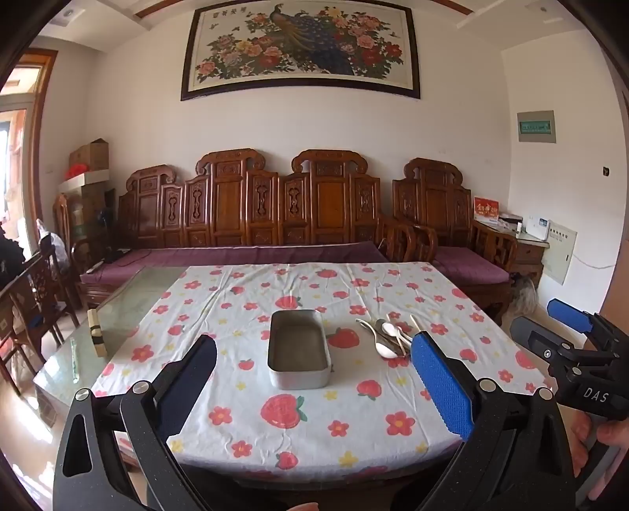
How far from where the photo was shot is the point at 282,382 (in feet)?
1.37

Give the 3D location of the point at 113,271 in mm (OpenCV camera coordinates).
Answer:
(-1283, 24, 1156)

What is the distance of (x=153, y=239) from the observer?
1.58 metres

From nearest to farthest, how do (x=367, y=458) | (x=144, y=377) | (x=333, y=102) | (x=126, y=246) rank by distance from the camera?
(x=367, y=458) < (x=144, y=377) < (x=333, y=102) < (x=126, y=246)

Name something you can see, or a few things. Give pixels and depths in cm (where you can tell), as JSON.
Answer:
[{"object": "strawberry-and-flower tablecloth", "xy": [252, 425], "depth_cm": 34.7}, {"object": "empty grey metal tin", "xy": [299, 350], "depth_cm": 53.7}, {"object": "carved wooden bench", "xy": [252, 204], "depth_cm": 158.2}, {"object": "peacock painting", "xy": [301, 47]}]

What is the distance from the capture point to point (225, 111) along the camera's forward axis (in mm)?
1404

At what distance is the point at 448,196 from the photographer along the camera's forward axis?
160.4 centimetres

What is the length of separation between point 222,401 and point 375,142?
174.0 centimetres

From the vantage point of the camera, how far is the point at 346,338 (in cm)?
58.3

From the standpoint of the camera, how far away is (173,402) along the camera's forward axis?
66 millimetres

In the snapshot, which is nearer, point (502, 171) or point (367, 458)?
point (367, 458)

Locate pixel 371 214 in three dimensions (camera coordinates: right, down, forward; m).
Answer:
(0.399, -0.370, 1.622)

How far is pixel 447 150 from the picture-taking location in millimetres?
1542

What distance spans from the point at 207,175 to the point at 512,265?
7.206 ft

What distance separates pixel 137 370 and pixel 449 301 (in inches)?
37.23

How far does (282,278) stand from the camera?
89.1 cm

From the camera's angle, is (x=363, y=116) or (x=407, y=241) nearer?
(x=407, y=241)

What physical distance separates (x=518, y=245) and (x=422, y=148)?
3.258 ft
